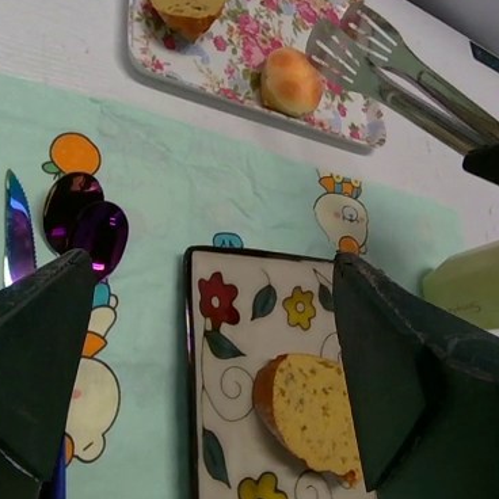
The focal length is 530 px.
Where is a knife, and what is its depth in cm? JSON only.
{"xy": [18, 232], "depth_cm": 32.8}
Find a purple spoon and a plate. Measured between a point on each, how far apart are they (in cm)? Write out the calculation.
Purple spoon: at (84, 223), depth: about 33.6 cm
Plate: at (212, 320), depth: about 37.4 cm
Offset across the image: about 10.6 cm
Depth offset = 37.4 - 33.6 = 3.8 cm
Total distance = sqrt(offset across the image^2 + depth offset^2) = sqrt(10.6^2 + 3.8^2) = 11.3 cm
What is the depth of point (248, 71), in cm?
49.2
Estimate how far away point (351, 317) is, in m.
0.12
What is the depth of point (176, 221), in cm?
39.8
